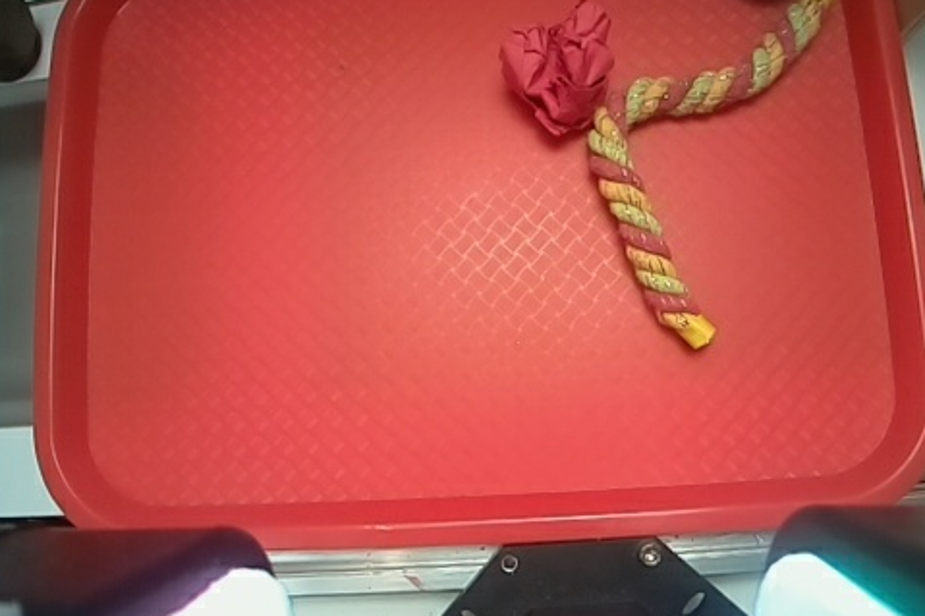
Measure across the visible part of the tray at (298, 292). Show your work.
Real size ≈ 40.5 cm
Edge pixels: (42, 242), (923, 201)
Size in the image = √((923 − 42)² + (242 − 201)²) = 882 px
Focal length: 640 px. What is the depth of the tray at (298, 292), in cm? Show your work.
Depth = focal length × real size / size in the image = 640 × 40.5 / 882 = 29.4 cm
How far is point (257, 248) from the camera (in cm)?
29.5
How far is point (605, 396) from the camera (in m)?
0.284
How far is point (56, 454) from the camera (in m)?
0.279
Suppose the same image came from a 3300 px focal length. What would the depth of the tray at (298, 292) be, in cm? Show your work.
Depth = focal length × real size / size in the image = 3300 × 40.5 / 882 = 151.5 cm
